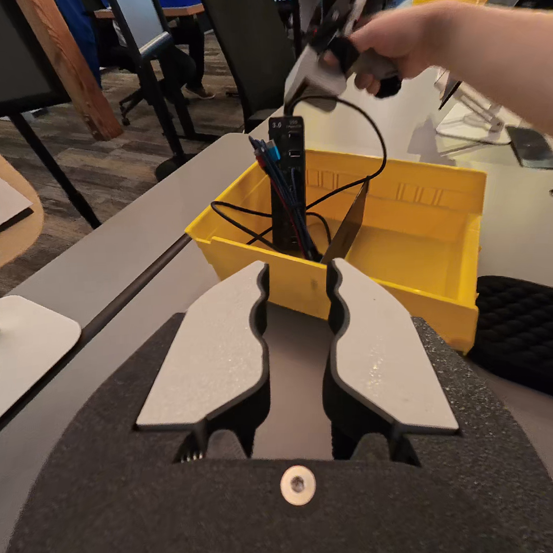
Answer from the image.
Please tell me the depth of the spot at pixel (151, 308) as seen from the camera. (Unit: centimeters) around 38.3 centimeters
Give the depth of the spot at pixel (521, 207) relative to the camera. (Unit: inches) around 16.6 inches
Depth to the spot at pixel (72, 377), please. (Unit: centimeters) around 33.1 centimeters
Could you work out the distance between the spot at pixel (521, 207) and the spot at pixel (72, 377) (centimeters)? around 64.4 centimeters
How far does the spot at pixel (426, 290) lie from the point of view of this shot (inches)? around 13.3 inches
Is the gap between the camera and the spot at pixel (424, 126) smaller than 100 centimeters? yep
